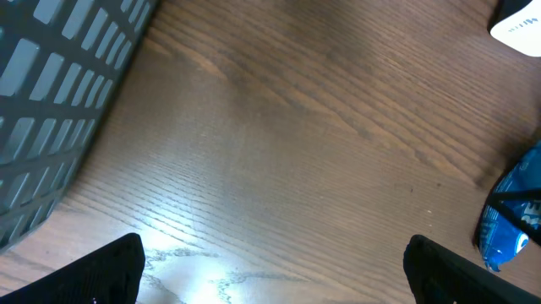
Question: Say whether the arm needs to shift left or right to align with the blue Oreo pack.
Answer: Right

Question: How far does the hand have to reach forward to get level with the blue Oreo pack?
Answer: ~18.0 cm

